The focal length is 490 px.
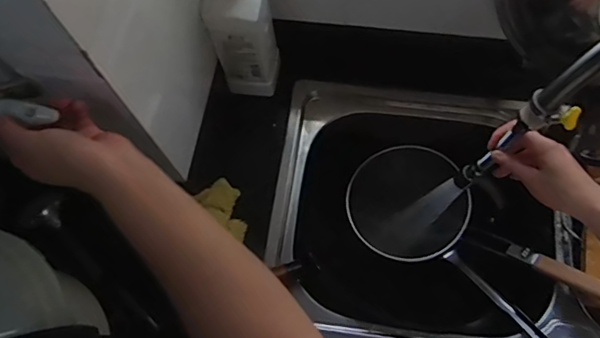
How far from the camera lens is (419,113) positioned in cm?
83.5

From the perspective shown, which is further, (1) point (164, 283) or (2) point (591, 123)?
(2) point (591, 123)

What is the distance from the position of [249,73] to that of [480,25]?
348mm

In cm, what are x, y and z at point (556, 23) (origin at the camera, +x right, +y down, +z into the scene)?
(34.9, -19.7, 64.9)

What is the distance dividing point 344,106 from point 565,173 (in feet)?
1.312

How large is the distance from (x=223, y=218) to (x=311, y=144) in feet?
0.649

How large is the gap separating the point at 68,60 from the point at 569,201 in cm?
51.3

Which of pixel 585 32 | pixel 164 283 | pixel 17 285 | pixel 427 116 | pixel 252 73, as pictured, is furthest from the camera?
pixel 427 116

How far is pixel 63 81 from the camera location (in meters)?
0.476

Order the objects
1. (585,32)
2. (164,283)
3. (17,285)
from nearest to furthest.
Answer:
1. (164,283)
2. (17,285)
3. (585,32)

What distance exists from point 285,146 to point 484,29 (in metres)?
0.350

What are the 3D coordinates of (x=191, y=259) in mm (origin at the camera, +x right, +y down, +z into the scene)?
(-91, 76, 421)

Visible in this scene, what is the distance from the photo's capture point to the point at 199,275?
16.59 inches

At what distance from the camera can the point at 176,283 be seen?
1.363ft

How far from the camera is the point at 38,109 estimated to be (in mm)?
430

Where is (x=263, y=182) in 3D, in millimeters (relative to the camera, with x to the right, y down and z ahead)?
(-60, 21, 806)

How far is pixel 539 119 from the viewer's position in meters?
0.480

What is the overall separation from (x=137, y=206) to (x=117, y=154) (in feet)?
0.147

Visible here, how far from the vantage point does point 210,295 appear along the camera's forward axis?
1.382ft

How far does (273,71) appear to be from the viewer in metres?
0.774

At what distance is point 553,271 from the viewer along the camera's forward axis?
0.697 meters

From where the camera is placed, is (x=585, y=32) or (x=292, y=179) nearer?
(x=585, y=32)

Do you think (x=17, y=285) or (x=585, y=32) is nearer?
(x=17, y=285)
